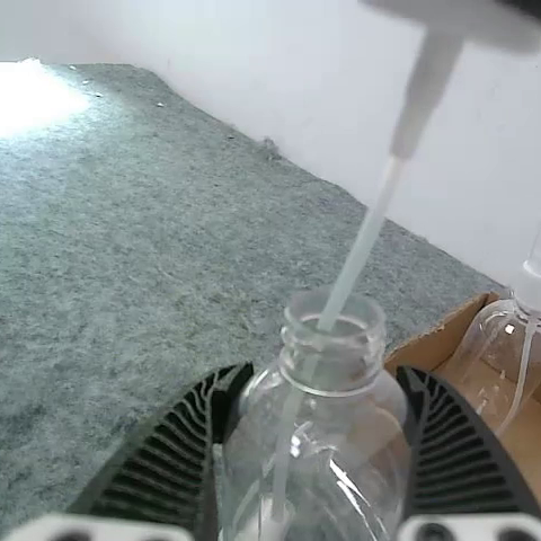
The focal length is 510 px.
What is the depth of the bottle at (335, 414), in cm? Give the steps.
Real size ≈ 3.7 cm
Edge pixels: (238, 414), (406, 414)
Size in the image = 406 - 238 = 168 px
Depth = focal length * real size / size in the image = 510 * 3.7 / 168 = 11.2 cm
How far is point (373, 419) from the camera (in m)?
0.109
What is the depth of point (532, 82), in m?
0.430
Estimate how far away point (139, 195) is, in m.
0.434
